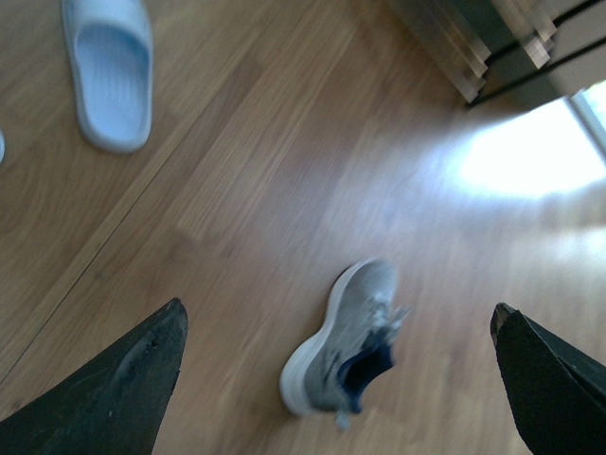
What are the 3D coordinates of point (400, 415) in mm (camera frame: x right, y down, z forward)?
(163, 307, 631)

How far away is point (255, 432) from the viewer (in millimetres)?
492

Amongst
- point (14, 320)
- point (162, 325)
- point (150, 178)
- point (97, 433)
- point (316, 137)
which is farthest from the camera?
point (316, 137)

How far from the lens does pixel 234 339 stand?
497 mm

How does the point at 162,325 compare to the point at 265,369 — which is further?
the point at 265,369

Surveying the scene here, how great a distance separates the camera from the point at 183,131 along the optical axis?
1.664ft

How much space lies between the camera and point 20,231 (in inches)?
15.44

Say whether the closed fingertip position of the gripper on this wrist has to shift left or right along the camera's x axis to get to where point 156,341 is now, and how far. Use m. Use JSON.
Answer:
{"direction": "left", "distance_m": 0.041}

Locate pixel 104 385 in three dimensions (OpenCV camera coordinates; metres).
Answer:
(-0.035, 0.027, 0.067)

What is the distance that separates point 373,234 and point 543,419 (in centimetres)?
59.1

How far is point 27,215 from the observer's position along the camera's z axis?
0.398 metres

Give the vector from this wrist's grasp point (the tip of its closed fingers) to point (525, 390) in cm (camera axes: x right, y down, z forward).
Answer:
(4.2, 1.4, -1.7)

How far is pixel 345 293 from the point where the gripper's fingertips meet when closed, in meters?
0.471

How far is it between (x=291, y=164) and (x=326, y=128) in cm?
10.8

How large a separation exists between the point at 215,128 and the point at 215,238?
158 millimetres

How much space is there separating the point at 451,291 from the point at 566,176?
29.30 inches

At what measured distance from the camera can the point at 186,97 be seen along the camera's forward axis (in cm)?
51.7

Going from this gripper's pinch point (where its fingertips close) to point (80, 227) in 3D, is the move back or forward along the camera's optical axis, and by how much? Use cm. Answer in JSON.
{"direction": "forward", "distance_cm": 32.0}

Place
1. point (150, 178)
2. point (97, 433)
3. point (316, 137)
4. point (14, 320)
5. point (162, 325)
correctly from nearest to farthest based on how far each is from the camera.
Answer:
point (97, 433) < point (162, 325) < point (14, 320) < point (150, 178) < point (316, 137)

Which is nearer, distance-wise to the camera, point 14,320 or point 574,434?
point 574,434

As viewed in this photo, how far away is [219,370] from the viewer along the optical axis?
479 mm

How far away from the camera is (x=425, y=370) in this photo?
0.686 metres

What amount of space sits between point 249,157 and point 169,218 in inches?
5.93

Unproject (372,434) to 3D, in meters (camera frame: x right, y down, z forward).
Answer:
(0.110, 0.317, 0.591)

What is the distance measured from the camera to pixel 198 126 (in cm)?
52.0

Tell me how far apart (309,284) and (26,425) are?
0.520 m

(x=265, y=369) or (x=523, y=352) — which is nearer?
(x=523, y=352)
